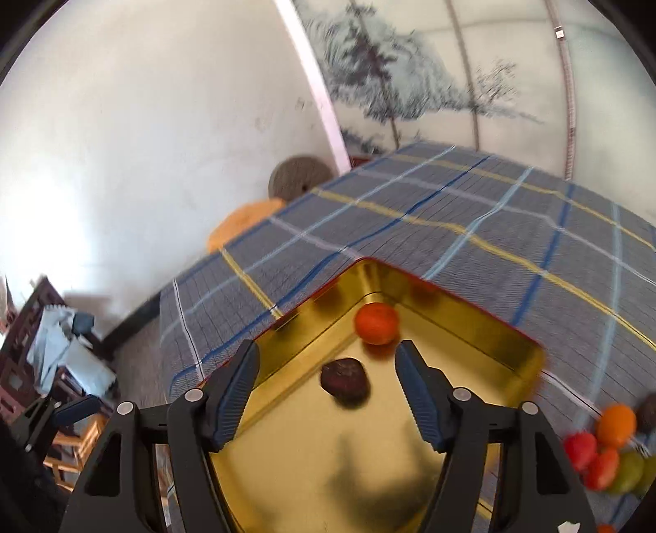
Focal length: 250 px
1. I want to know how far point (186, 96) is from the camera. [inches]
41.4 in
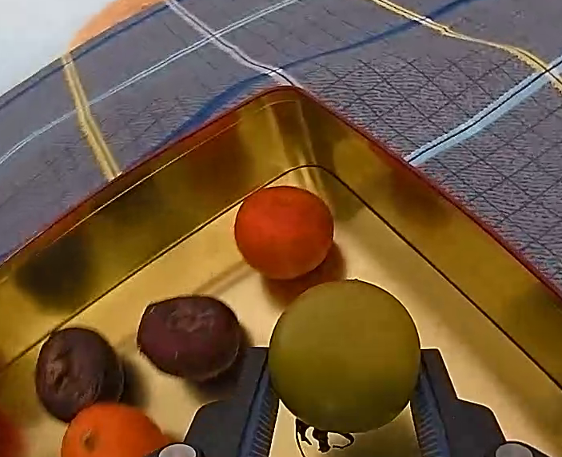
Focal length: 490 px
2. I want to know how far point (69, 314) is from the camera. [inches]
8.3 in
